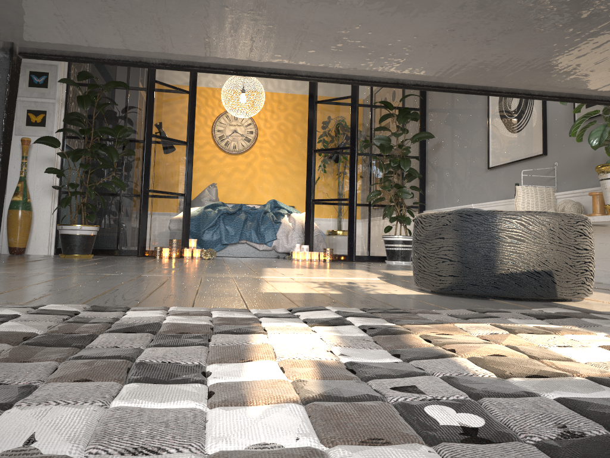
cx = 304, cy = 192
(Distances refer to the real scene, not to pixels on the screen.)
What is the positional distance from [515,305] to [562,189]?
7.20ft

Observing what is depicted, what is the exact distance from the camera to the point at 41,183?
17.3 ft

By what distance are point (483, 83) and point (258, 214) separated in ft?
18.4

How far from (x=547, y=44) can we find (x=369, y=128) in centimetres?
544

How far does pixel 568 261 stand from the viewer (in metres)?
1.95

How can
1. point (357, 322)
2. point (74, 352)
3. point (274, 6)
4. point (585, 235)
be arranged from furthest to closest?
1. point (585, 235)
2. point (357, 322)
3. point (74, 352)
4. point (274, 6)

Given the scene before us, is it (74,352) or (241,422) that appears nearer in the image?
(241,422)

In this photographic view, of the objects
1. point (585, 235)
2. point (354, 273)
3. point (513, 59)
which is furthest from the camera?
point (354, 273)

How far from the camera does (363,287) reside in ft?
7.79

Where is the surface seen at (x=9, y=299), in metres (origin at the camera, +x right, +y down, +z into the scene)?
(-0.89, 0.32, 1.58)

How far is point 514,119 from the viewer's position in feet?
14.1

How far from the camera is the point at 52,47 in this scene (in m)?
0.74

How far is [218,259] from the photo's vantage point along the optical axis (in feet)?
17.6

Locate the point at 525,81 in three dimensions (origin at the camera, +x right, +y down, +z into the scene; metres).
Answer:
(0.35, -0.17, 0.83)

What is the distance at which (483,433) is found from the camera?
516 millimetres

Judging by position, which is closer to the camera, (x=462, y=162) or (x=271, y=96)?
(x=462, y=162)

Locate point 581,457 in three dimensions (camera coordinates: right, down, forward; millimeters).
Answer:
(246, 235, 469)

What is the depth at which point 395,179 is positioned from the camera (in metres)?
6.07

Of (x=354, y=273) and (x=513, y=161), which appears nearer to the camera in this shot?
(x=354, y=273)

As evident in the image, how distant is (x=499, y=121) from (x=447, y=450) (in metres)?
4.43

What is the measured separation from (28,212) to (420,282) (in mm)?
4166

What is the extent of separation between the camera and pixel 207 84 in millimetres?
8463

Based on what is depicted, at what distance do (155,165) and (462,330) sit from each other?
4.59 metres
